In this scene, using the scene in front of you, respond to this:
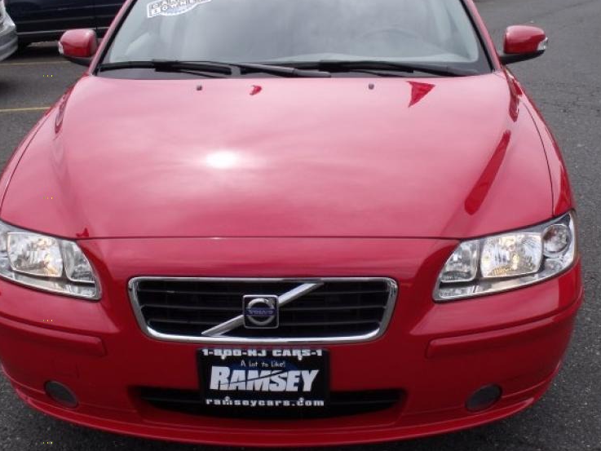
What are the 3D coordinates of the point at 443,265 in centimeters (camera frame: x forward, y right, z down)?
(217, 37, 10)

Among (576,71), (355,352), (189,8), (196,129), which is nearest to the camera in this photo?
(355,352)

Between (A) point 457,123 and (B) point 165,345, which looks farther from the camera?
(A) point 457,123

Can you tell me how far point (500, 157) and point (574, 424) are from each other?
3.09 ft

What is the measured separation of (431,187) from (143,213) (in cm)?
81

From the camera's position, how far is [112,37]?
3610 millimetres

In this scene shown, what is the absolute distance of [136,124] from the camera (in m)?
2.78

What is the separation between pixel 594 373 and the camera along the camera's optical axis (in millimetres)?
3063

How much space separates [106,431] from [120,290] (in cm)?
53

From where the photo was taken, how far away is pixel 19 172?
264 centimetres

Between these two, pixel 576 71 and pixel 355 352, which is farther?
pixel 576 71

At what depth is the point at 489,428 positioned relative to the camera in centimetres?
273

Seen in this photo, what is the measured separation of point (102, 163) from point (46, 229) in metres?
0.31

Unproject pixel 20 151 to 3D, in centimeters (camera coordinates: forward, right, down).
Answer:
(282, -95, -25)

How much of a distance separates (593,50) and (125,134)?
10087mm

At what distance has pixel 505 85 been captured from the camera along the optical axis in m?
3.16

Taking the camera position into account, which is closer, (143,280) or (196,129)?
(143,280)

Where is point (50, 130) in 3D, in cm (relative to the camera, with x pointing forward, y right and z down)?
(290, -87, -33)

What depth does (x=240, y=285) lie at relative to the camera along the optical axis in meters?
2.11

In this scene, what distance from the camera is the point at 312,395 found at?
7.15 feet

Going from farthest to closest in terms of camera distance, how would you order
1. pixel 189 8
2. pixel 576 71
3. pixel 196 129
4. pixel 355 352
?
pixel 576 71 → pixel 189 8 → pixel 196 129 → pixel 355 352

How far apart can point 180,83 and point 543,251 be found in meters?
1.52

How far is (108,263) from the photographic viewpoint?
7.13 feet
